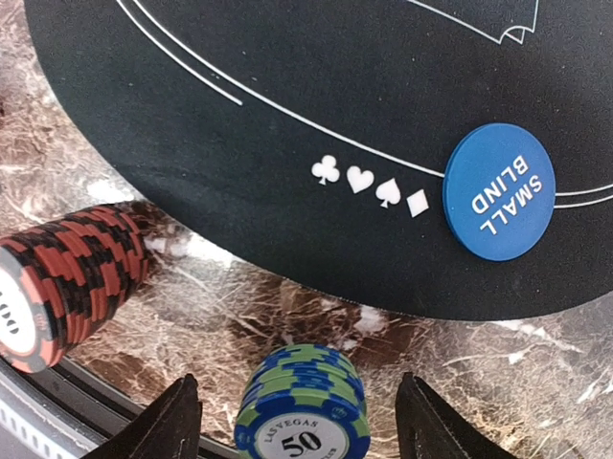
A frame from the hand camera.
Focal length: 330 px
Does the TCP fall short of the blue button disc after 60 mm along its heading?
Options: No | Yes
No

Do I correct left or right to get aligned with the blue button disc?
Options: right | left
right

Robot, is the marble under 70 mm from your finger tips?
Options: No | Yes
No

